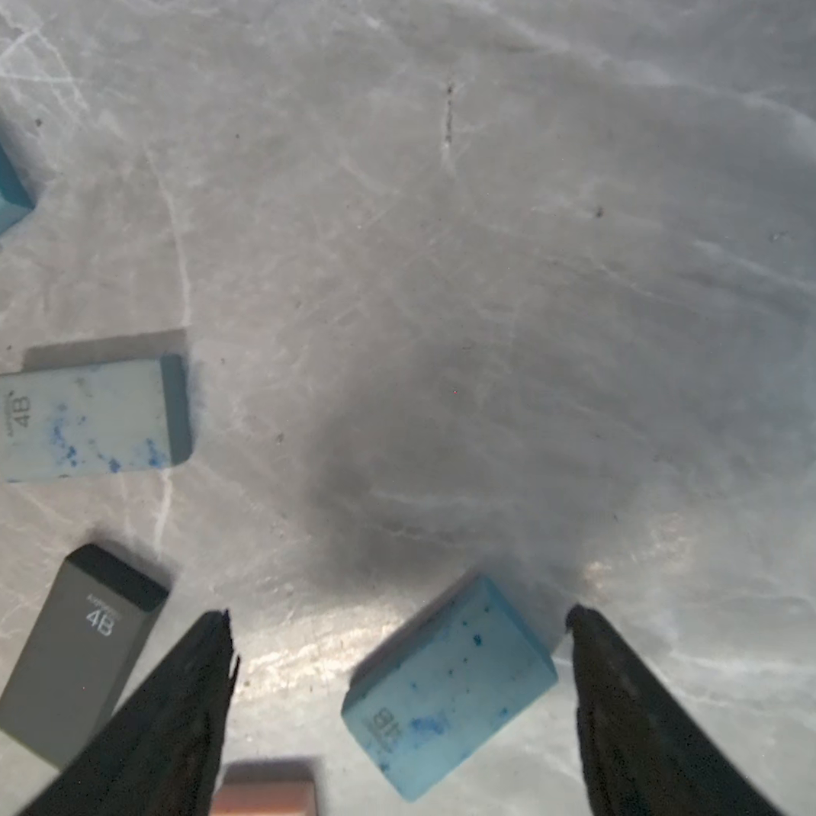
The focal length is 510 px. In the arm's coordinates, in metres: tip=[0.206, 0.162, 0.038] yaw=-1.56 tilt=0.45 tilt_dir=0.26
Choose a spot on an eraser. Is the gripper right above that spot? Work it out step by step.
Eraser: at (449, 686)
Where the gripper would land: (418, 568)
Error right in the picture ≈ 0.009 m
Error up in the picture ≈ -0.017 m
Picture right, in the arm's axes = (cos(yaw), sin(yaw)) = (cos(-1.56), sin(-1.56)) = (0.011, -1.000)
Picture up, in the arm's axes = (-sin(yaw), cos(yaw)) = (1.000, 0.011)
Move = error right * picture right + error up * picture up = 0.009 * (0.011, -1.000) + (-0.017) * (1.000, 0.011) = (-0.017, -0.009) m
New position = tip + move = (0.206, 0.162) + (-0.017, -0.009) = (0.189, 0.153) m
Length of the move = sqrt((-0.017)^2 + (-0.009)^2) = 0.019 m
Lined up (within 0.02 m)? 0.019 < 0.02, so yes
